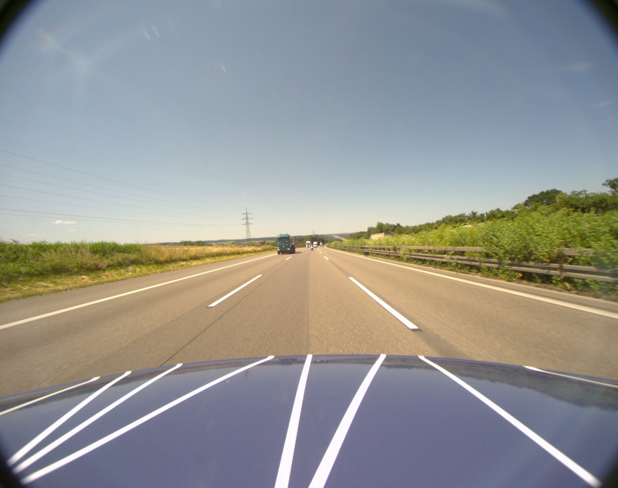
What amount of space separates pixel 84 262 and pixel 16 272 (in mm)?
3215

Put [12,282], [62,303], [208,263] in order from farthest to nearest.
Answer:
[208,263]
[12,282]
[62,303]

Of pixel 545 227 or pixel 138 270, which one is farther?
pixel 138 270

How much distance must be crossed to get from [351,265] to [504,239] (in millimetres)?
9701

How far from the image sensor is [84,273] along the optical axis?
13.1m

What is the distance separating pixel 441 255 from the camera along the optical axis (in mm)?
11776

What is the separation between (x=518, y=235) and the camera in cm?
714

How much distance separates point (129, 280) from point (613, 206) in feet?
151

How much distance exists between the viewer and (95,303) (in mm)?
7157

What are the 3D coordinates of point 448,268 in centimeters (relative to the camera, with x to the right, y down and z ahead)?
(713, 112, 1118)

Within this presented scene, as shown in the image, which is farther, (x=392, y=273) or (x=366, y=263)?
(x=366, y=263)

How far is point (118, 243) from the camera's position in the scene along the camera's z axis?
17.6 m

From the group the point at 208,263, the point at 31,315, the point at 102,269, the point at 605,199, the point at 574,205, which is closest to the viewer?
the point at 31,315

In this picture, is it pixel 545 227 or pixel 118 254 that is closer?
pixel 545 227

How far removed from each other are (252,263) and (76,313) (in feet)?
47.1

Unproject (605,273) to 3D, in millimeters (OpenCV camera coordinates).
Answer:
(7221, 662, 5310)

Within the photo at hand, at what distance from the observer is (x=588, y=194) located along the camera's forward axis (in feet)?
85.9

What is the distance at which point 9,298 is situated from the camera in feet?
28.0

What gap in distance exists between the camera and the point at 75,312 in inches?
252

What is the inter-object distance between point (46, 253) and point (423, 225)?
233 feet

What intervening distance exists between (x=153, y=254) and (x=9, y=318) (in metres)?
14.3

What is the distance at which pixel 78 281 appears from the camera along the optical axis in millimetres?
12077

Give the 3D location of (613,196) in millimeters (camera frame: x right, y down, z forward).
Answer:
(33829, -5595, 24224)
